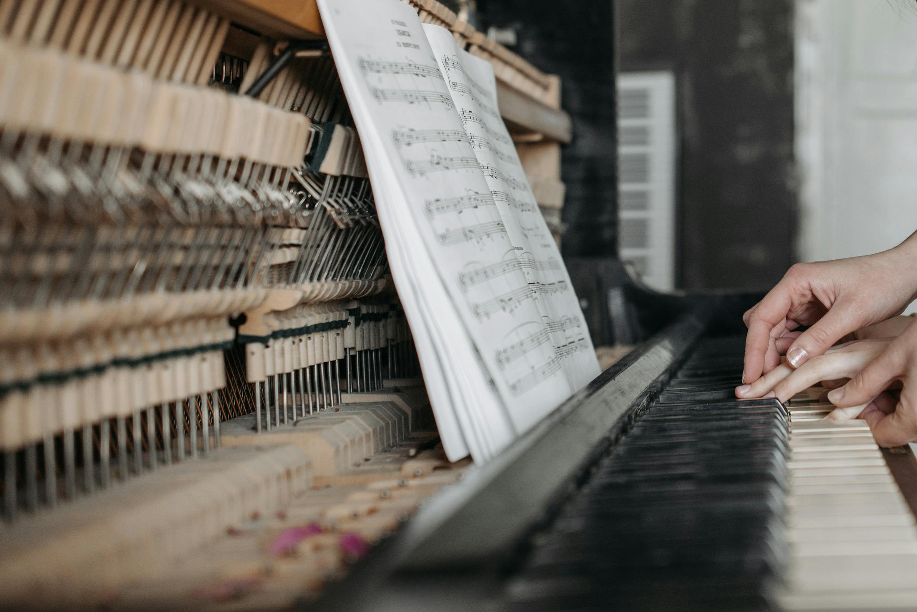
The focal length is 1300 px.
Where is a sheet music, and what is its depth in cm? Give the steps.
Pixel: (517, 204)
Edge pixels: (443, 27), (586, 383)
Size in pixels = sqrt((586 - 443)**2 + (383 - 27)**2) = 384 px
Actual size ~ 31.9 cm
Distance = focal length * actual size / size in pixels = 1300 * 31.9 / 384 = 108.0 cm
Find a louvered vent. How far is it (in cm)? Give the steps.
Pixel: (647, 174)
Edge pixels: (644, 73), (649, 284)
Size in pixels = sqrt((649 - 644)**2 + (284 - 73)**2) = 211 px
Actual size ~ 49.3 cm
Distance = focal length * actual size / size in pixels = 1300 * 49.3 / 211 = 303.7 cm
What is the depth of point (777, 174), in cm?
295.2
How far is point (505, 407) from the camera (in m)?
0.867
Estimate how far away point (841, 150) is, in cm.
293.0
